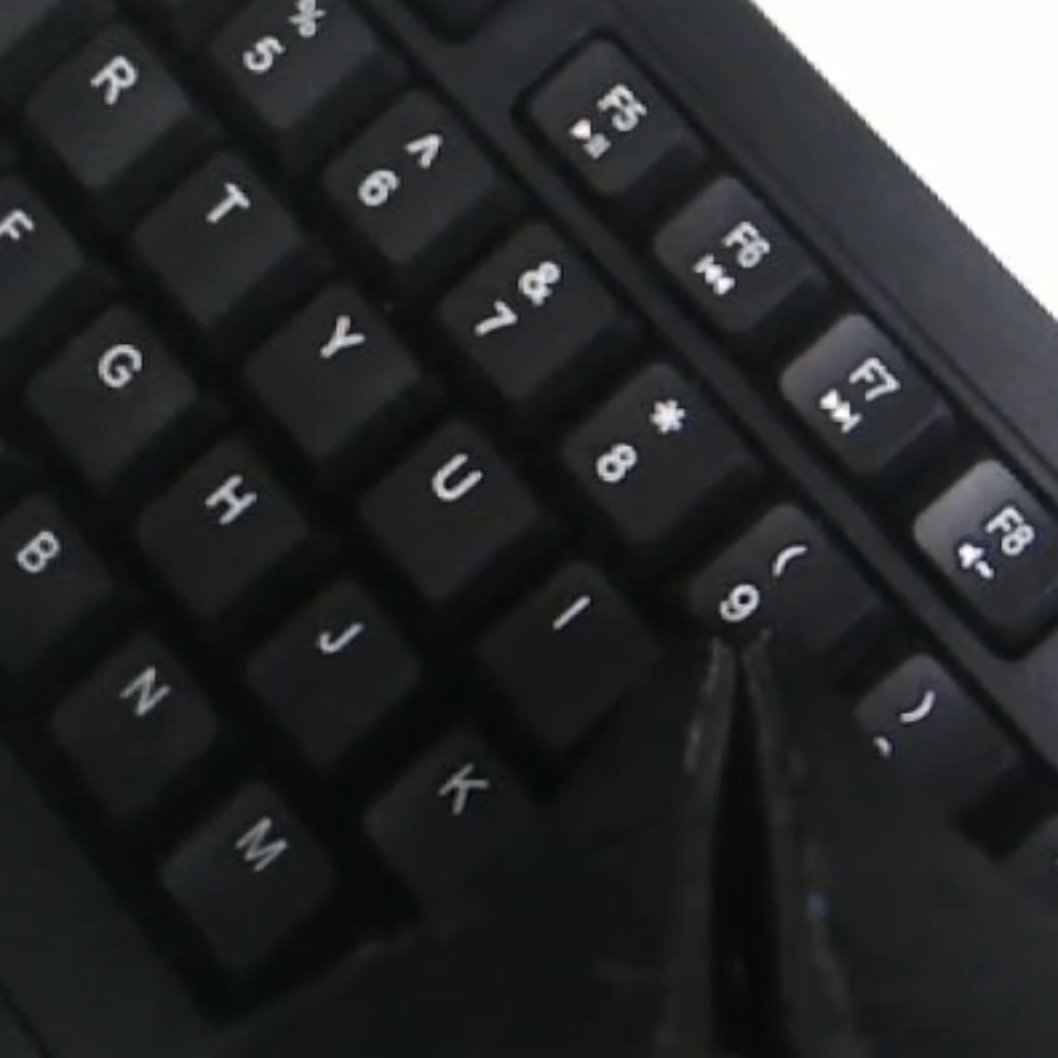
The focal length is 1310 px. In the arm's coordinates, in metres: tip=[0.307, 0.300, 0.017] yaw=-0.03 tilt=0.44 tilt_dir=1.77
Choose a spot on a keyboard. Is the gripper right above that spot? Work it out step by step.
Keyboard: at (404, 319)
Where the gripper would land: (740, 788)
Error right in the image ≈ -0.036 m
Error up in the image ≈ 0.046 m
Image right, in the arm's axes = (cos(yaw), sin(yaw)) = (cos(-0.03), sin(-0.03)) = (1.000, -0.030)
Image up, in the arm's axes = (-sin(yaw), cos(yaw)) = (0.030, 1.000)
Move = error right × image right + error up × image up = -0.036 × (1.000, -0.030) + 0.046 × (0.030, 1.000) = (-0.035, 0.047) m
Goal = tip + move = (0.307, 0.300) + (-0.035, 0.047) = (0.272, 0.347) m
Length of the move = √((-0.035)² + 0.047²) = 0.059 m
Lined up (within 0.02 m)? 0.059 ≥ 0.02, so no
